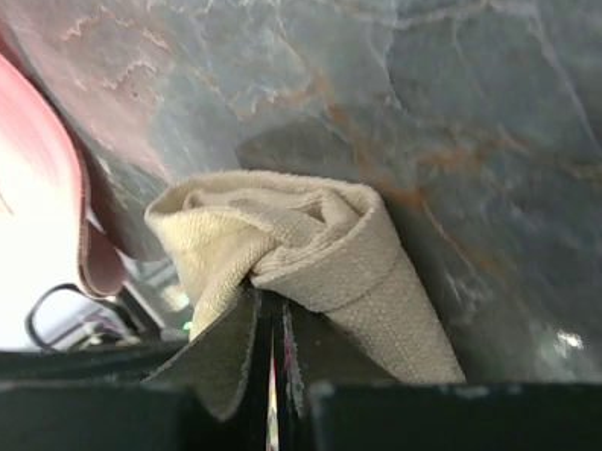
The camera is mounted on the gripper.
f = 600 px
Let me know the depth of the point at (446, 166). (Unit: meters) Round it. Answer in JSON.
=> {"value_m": 0.09}
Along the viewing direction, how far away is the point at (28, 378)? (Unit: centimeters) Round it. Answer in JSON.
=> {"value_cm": 14}
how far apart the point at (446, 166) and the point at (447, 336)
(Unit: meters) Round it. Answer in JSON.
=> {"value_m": 0.04}
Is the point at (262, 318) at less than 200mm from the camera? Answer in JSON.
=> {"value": true}
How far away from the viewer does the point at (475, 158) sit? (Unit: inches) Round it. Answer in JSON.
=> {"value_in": 3}
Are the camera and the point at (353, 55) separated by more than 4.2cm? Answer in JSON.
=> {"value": true}
